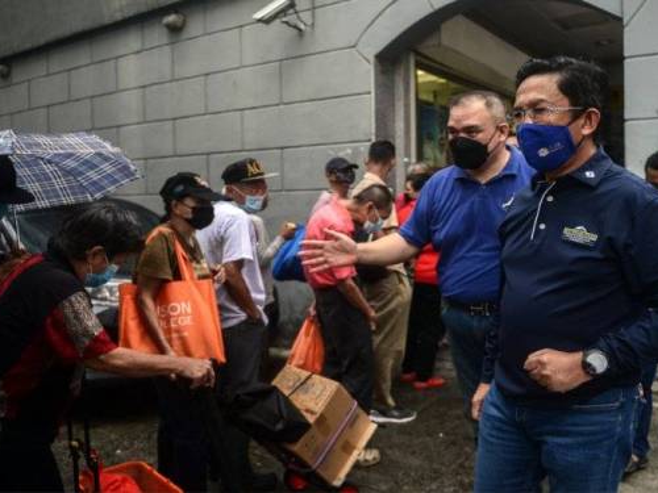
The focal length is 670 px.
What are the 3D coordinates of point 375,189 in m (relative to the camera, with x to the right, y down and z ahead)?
(0.33, -0.40, 4.71)

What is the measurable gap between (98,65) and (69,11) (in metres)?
0.95

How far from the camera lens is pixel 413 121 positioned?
7.25 metres

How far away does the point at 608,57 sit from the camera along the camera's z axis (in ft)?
35.9

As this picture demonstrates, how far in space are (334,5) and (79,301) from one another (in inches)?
210

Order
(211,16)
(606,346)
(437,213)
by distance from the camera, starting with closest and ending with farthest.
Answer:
(606,346), (437,213), (211,16)

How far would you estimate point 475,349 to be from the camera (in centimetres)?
318

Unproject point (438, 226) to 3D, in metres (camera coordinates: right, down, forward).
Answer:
(0.53, -0.10, 3.25)

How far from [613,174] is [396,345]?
3336 mm

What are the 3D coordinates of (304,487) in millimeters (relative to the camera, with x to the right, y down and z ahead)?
(-142, 1402, 3891)

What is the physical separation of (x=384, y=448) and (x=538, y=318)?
265 cm

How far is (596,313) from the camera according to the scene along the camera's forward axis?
2.06 meters

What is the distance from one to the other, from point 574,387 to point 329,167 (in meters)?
3.56

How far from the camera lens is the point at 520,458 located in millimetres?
2271

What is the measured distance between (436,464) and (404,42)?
4.19m

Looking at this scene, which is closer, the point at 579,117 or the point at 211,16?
the point at 579,117

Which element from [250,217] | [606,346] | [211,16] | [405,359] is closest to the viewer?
[606,346]

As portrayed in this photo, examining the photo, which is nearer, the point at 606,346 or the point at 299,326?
the point at 606,346

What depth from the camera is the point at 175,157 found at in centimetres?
827

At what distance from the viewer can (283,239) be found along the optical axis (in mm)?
4919

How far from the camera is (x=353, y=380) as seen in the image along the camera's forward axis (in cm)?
439

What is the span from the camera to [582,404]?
208cm

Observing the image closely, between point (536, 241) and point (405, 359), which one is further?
point (405, 359)
